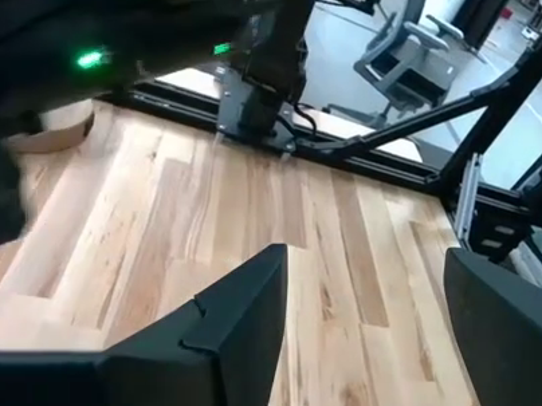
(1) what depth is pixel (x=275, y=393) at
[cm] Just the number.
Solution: 41.2
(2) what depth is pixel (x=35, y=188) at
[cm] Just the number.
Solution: 50.2
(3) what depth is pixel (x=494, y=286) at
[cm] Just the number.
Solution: 7.7
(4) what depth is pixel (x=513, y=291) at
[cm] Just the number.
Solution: 7.4
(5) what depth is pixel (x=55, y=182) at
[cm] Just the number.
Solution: 51.6
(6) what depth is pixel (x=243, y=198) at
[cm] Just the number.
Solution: 60.2
